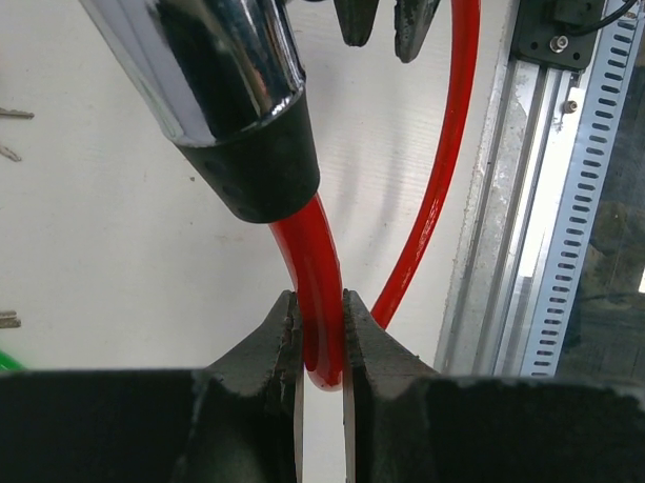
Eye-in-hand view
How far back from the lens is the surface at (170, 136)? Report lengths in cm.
That's 6.4 cm.

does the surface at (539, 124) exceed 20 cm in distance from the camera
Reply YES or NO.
YES

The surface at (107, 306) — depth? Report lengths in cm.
I'd estimate 33.4 cm.

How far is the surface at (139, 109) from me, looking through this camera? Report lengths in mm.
It's roughly 317 mm from the lens.

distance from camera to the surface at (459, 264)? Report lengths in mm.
Roughly 369 mm from the viewpoint.

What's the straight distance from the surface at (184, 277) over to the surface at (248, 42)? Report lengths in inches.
Straight line: 12.0 in.

